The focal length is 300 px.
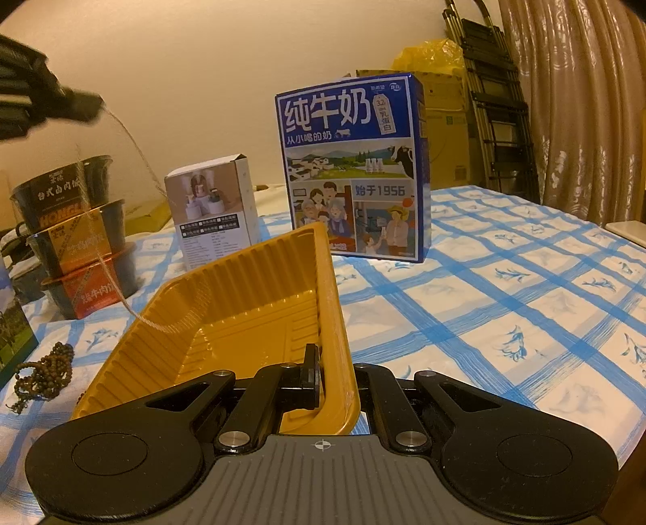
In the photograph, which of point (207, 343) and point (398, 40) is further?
point (398, 40)

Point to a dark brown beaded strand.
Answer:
[42, 374]

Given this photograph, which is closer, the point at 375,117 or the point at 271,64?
the point at 375,117

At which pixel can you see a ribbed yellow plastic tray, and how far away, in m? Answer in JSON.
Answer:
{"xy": [226, 307], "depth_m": 0.344}

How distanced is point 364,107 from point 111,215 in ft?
1.44

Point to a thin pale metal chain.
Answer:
(110, 278)

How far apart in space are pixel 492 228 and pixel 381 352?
437 mm

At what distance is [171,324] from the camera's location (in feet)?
1.00

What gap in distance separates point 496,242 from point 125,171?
1368 mm

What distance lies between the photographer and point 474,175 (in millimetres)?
1286

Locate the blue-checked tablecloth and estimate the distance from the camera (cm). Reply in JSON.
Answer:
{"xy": [505, 291], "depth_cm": 33.3}

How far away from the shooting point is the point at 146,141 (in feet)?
3.41

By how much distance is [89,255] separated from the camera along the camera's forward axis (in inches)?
15.60

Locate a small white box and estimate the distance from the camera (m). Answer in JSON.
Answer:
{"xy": [212, 210], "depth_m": 0.480}

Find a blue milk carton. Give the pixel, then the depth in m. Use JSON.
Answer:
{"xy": [351, 170], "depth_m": 0.429}

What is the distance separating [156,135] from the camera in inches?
41.00

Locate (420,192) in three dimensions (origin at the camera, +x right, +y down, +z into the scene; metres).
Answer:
(0.139, -0.123, 0.398)

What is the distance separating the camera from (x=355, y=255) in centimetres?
48.8

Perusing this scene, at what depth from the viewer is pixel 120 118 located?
95.3 cm

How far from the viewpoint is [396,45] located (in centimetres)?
113.3

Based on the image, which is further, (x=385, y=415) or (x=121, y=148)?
(x=121, y=148)

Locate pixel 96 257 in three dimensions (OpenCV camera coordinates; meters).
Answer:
(-0.384, -0.038, 0.408)

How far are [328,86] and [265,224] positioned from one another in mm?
409
